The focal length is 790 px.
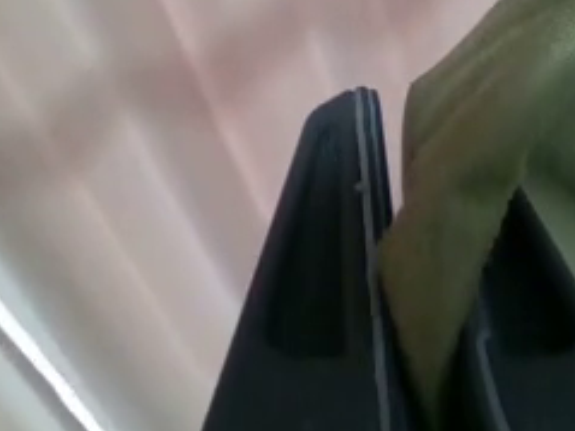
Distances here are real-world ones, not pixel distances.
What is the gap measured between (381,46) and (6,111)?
36.3 centimetres

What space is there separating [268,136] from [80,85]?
19.7 cm

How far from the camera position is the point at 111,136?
2.284 ft

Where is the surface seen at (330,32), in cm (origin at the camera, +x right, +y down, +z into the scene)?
(4.2, -17.8, 73.9)

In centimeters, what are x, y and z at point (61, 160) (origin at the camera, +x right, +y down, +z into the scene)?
(-20.1, -5.1, 70.7)

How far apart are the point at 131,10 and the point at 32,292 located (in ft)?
0.941

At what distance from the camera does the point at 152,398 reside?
2.996 ft

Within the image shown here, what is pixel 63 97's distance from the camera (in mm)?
666

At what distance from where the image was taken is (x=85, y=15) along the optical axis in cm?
63.2

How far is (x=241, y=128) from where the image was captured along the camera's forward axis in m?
0.766

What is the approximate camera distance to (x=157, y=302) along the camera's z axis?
2.761 feet

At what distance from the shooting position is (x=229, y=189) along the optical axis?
2.610ft

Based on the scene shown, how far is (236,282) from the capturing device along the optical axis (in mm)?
853

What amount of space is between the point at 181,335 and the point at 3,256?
0.235 meters

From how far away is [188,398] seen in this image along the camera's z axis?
95.0 cm

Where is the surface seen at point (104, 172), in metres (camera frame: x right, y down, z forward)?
(-0.166, -0.041, 0.721)
